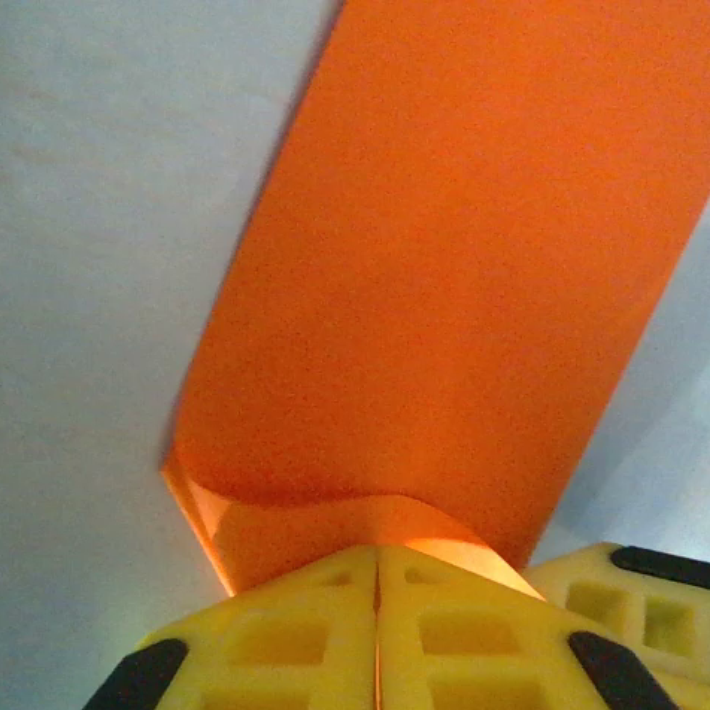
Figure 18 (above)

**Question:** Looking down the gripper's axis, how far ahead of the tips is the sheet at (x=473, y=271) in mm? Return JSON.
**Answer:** {"value_mm": 15}

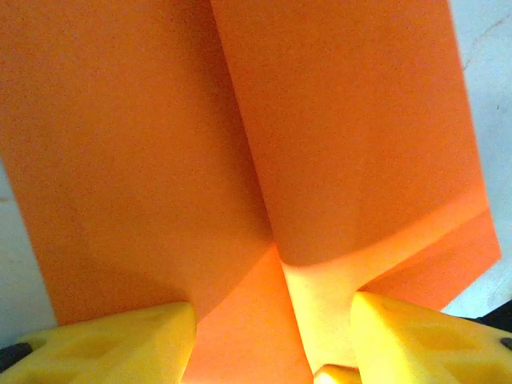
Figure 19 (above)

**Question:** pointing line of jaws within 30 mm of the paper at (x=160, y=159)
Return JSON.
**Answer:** {"value": false}

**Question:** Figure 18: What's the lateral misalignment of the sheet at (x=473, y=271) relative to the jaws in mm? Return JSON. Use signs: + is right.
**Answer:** {"right_mm": 14}

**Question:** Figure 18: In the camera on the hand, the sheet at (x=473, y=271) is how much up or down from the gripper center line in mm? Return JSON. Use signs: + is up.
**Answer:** {"up_mm": 46}

